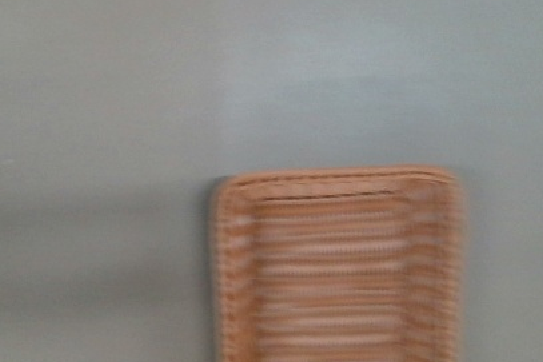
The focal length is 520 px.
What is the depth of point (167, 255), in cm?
58.2
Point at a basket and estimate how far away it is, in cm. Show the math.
Position in the image: (336, 262)
Edges: (219, 328), (458, 320)
Apparent span = sqrt((458 - 219)^2 + (328 - 320)^2) = 239 px
Physical span ≈ 24.4 cm
Distance from the camera = focal length * physical span / apparent span = 520 * 24.4 / 239 = 53.1 cm
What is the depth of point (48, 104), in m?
0.562
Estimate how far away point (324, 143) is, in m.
0.558
